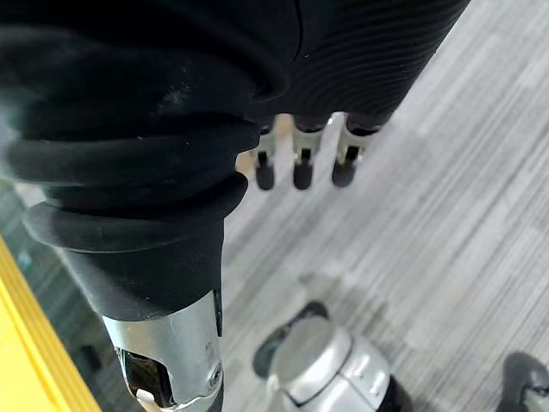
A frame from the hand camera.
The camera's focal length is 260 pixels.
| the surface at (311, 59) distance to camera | 3.0 inches. |
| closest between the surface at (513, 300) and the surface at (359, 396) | The surface at (359, 396). |
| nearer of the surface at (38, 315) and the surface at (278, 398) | The surface at (278, 398). |
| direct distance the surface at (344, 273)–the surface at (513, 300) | 11.9 inches. |
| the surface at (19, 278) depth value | 23.3 inches. |
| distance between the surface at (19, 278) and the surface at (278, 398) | 28.3 inches. |
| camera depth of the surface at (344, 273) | 21.5 inches. |
